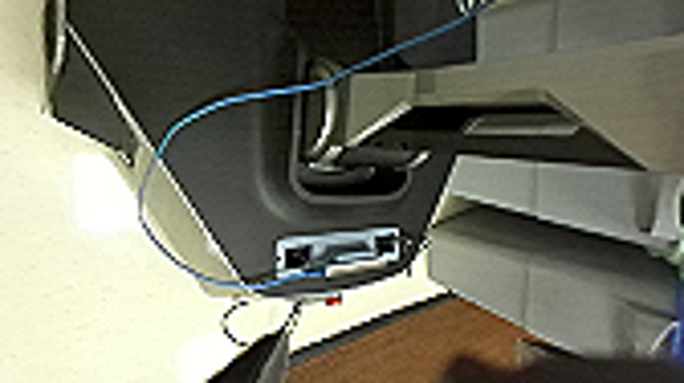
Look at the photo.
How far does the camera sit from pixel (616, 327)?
815 millimeters
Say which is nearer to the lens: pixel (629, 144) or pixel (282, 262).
pixel (629, 144)
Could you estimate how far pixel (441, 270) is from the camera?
1239 millimeters
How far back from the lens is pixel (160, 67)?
390 millimeters
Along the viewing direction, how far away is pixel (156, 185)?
442 millimeters
